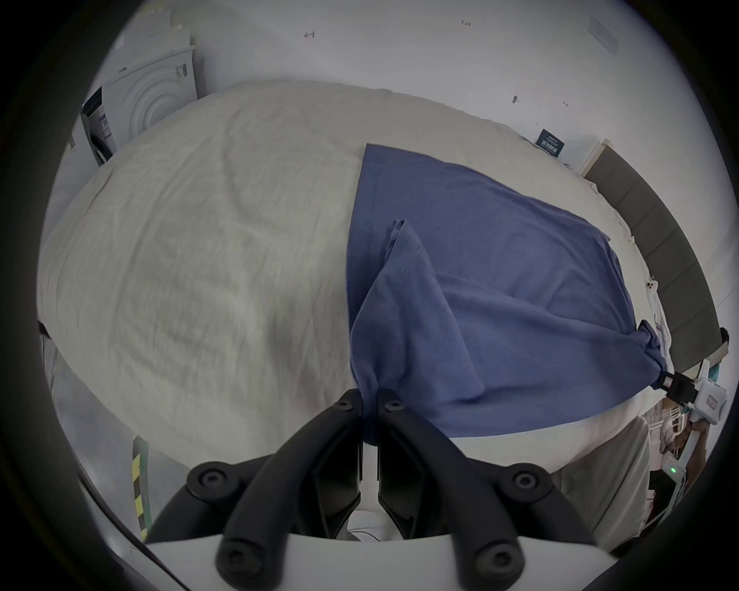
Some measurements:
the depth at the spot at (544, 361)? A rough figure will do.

about 166 mm

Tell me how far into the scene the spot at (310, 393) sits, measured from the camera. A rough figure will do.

about 126 mm

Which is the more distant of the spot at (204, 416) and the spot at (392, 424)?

the spot at (204, 416)

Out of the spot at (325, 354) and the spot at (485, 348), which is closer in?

the spot at (325, 354)

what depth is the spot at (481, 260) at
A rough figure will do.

about 204 mm

